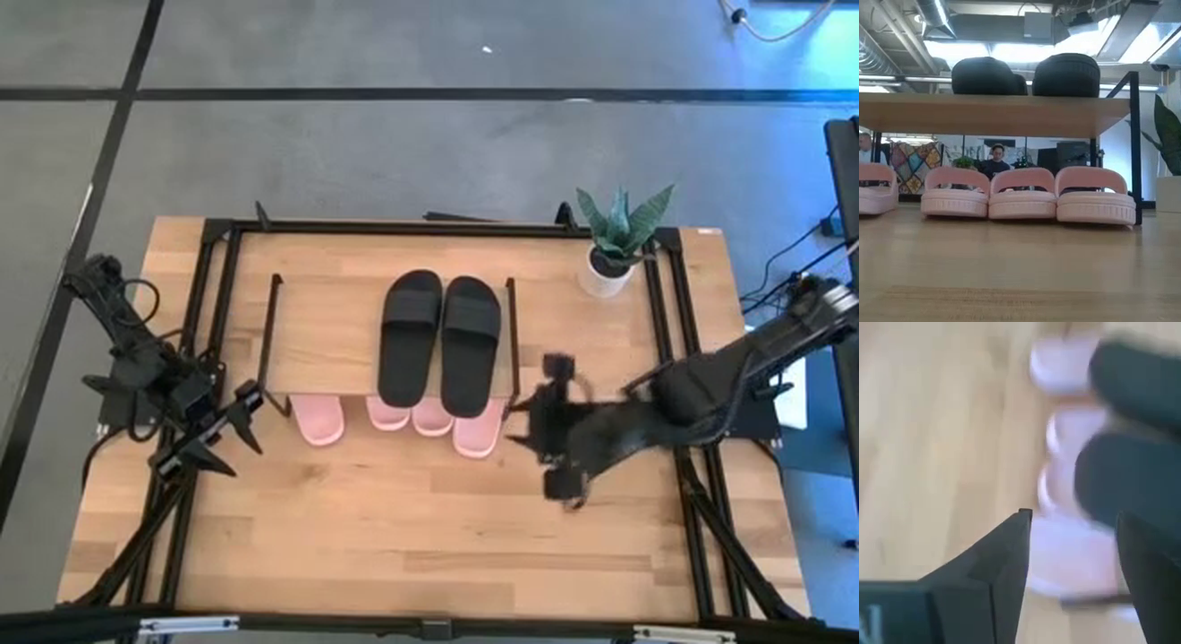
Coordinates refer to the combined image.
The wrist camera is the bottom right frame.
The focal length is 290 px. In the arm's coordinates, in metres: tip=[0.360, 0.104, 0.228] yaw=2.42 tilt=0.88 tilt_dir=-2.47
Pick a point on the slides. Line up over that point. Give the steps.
Slides: pixel (1180, 475)
Going straight down, the gripper lands at: (1010, 603)
Offset right in the picture ≈ 0.121 m
Offset up in the picture ≈ 0.085 m
Picture right, in the arm's axes = (cos(yaw), sin(yaw)) = (cos(2.42), sin(2.42)) = (-0.751, 0.661)
Picture up, in the arm's axes = (-sin(yaw), cos(yaw)) = (-0.661, -0.751)
Move = offset right · picture right + offset up · picture up = 0.121 · (-0.751, 0.661) + 0.085 · (-0.661, -0.751) = (-0.147, 0.016) m
Target = tip + move = (0.360, 0.104) + (-0.147, 0.016) = (0.213, 0.120) m
Distance to move = √((-0.147)² + 0.016²) = 0.148 m
Lined up already (within 0.02 m)? 0.148 ≥ 0.02, so no
